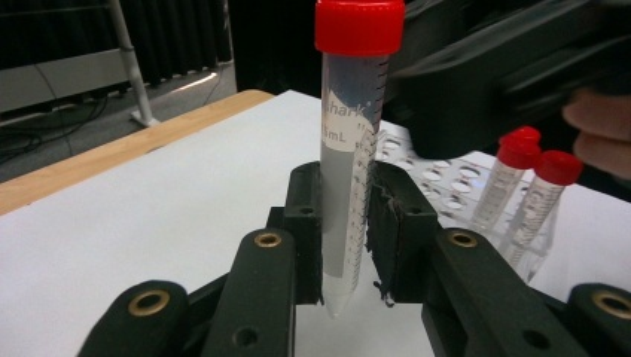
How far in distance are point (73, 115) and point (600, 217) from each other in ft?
7.227

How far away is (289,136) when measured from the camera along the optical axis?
44.6cm

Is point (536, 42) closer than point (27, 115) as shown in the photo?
Yes

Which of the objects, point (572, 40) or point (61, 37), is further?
point (61, 37)

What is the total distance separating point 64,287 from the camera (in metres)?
0.245

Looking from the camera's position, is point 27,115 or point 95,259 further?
point 27,115

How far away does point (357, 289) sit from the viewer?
0.836ft

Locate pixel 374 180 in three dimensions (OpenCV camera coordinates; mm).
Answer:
(16, 0, 88)

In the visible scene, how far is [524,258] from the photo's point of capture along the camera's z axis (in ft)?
0.675

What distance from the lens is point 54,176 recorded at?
385 millimetres

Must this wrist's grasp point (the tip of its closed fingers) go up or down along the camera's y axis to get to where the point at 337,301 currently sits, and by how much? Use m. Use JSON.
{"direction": "down", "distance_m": 0.036}

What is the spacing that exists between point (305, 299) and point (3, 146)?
80.27 inches

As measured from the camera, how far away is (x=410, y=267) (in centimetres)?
7.7

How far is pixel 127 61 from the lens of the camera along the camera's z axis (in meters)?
1.507

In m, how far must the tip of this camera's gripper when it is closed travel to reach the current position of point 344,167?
0.035

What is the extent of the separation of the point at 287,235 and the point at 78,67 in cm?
176.9

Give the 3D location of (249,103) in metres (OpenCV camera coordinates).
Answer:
(-0.118, -0.135, 0.575)

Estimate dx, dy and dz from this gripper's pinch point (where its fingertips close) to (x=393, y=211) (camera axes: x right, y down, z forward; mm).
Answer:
(9, 0, -37)

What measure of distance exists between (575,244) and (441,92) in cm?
33.0

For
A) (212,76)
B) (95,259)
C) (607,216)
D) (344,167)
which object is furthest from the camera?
(212,76)

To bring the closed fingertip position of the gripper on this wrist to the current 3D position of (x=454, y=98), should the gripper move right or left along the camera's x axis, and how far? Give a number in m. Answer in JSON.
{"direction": "right", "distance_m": 0.020}

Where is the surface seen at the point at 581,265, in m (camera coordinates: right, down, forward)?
(0.233, 0.076, 0.282)

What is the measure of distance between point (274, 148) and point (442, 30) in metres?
0.328

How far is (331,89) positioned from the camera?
7.1cm

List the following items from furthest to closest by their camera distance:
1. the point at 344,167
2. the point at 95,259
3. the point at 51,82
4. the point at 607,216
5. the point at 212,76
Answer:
the point at 212,76 > the point at 51,82 > the point at 607,216 > the point at 95,259 > the point at 344,167

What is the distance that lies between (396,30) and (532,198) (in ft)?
0.593

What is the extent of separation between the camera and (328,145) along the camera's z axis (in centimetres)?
7.8
